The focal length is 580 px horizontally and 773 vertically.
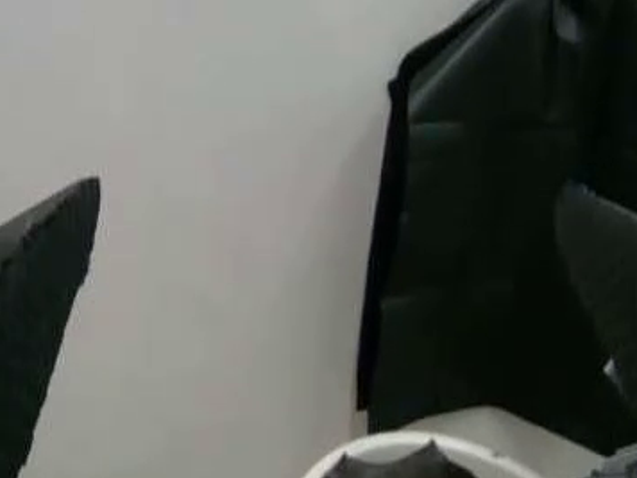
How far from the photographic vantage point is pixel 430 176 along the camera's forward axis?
51.9 centimetres

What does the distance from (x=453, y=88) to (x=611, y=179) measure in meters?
0.17

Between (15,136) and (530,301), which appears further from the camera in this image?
(530,301)

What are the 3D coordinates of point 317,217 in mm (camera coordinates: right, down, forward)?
(-1, -16, 559)

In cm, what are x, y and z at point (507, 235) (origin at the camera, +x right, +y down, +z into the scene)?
(17.5, -0.3, 55.8)

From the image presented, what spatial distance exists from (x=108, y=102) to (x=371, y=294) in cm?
28.2

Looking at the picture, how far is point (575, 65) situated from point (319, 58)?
223 millimetres

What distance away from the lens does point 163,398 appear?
591 mm

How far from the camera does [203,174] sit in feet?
1.73

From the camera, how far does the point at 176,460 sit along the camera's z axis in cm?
61.5

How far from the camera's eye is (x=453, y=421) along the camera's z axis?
65.4 cm

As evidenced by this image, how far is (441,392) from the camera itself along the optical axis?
0.61m

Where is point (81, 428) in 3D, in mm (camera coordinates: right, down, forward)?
(-242, 145, 586)

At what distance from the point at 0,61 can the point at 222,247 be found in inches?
9.01

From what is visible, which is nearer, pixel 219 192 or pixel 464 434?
pixel 219 192

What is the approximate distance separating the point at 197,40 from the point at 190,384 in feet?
0.85

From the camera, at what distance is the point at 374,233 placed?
0.57m

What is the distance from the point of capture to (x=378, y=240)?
565 mm

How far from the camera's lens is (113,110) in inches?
19.59

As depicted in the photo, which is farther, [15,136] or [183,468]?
[183,468]

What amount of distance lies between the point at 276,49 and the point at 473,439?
393 mm
